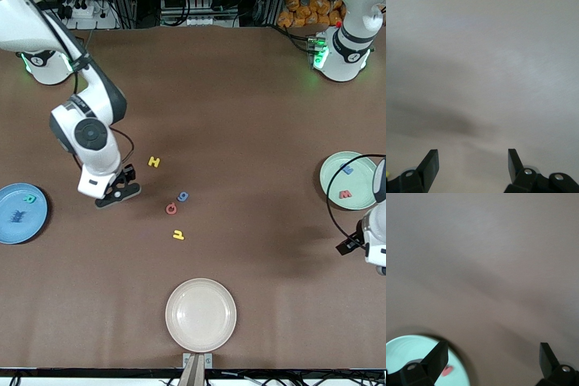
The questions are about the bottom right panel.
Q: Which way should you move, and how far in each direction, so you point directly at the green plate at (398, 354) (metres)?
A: 0.205 metres to the left; 0.079 metres down
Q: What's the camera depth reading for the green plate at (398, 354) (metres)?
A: about 0.315 metres
